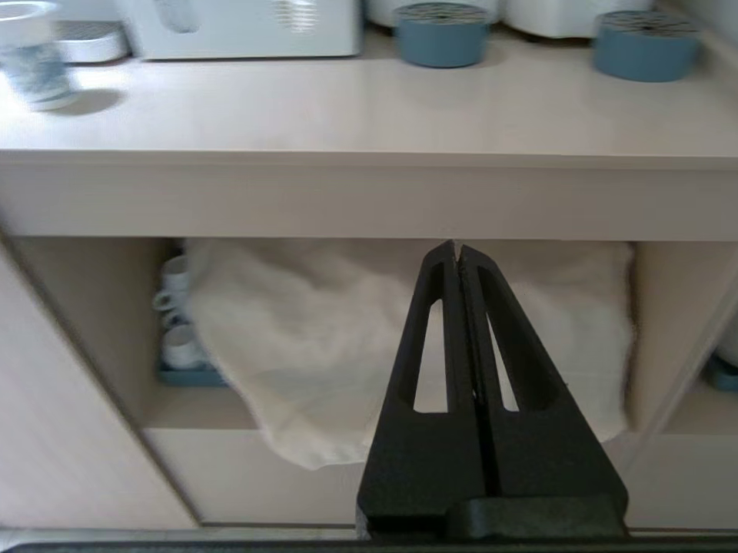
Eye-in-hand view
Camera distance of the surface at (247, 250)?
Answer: 81.8 centimeters
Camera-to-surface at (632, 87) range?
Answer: 55.9 centimeters
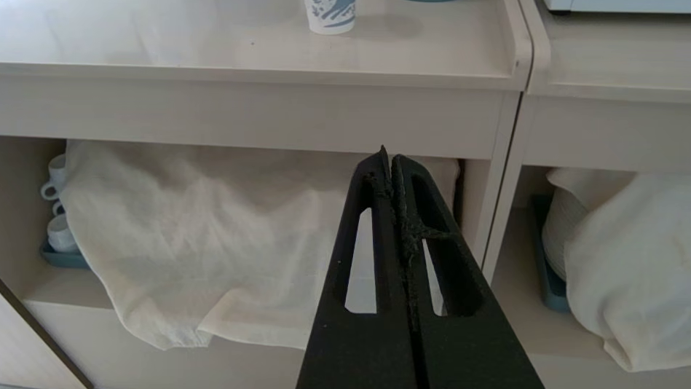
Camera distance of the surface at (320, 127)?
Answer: 51.3 centimeters
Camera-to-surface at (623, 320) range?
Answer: 74.1 centimeters
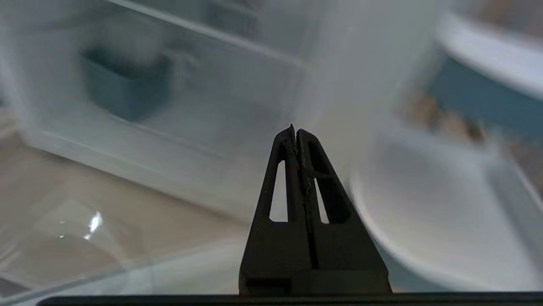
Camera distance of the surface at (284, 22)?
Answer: 40.0 centimeters
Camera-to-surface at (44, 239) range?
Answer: 30.3 centimeters
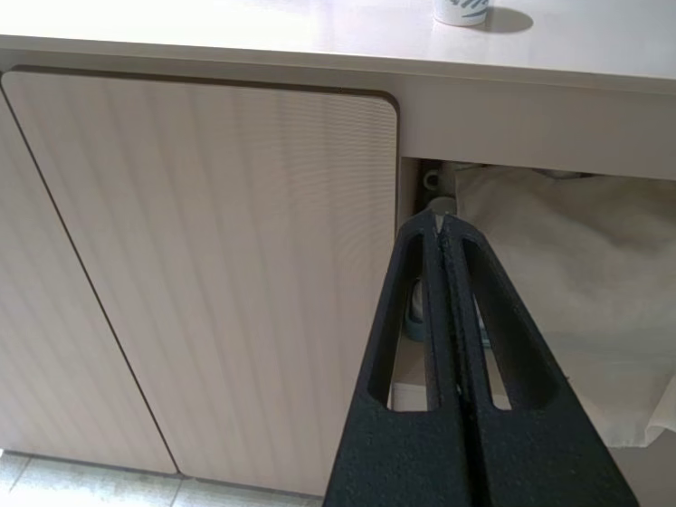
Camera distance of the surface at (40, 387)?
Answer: 103.2 centimeters
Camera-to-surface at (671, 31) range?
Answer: 56.3 centimeters
